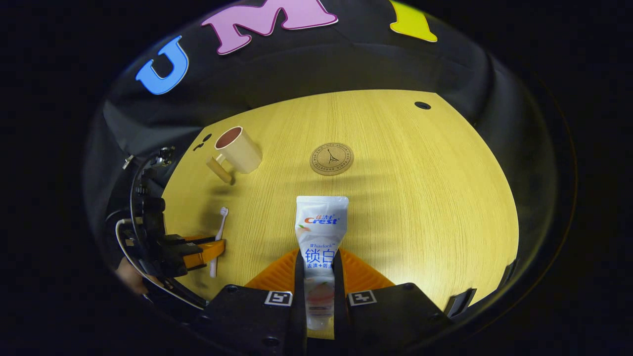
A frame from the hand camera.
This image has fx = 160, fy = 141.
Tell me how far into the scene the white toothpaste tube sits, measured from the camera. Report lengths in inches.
Around 5.1 inches
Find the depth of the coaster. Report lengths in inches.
Around 12.7 inches
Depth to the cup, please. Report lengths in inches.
Around 11.7 inches
